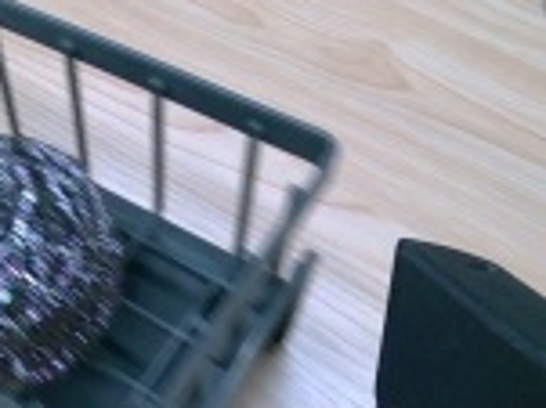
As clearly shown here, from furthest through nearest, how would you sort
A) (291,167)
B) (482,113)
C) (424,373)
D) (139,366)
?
(482,113) → (291,167) → (139,366) → (424,373)

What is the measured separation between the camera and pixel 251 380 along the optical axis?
0.843ft

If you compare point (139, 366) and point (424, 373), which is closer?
point (424, 373)

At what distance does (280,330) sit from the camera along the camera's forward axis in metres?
0.257

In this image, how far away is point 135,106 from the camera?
0.320 metres

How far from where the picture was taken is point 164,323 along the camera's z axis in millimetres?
226

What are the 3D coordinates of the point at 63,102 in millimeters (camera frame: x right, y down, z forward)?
(-86, -42, 317)

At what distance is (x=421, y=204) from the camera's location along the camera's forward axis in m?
0.306

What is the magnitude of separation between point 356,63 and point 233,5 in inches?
2.40

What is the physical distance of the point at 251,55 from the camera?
34.3 cm

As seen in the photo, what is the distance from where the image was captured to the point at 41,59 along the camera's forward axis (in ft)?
1.087

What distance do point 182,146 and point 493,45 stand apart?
0.140m

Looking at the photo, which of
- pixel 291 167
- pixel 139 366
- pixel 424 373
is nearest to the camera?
pixel 424 373

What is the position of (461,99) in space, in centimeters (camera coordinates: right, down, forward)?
(7.2, -4.1, 33.9)

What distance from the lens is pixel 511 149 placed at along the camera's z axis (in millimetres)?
326

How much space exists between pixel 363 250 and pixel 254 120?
0.117 meters

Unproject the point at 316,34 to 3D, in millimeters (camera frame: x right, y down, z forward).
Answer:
(16, -72, 353)

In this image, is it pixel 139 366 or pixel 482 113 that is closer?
pixel 139 366

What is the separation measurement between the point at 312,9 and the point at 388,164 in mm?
88

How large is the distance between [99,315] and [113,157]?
124 millimetres

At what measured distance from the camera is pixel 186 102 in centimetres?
19.2

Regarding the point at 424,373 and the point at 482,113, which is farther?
the point at 482,113
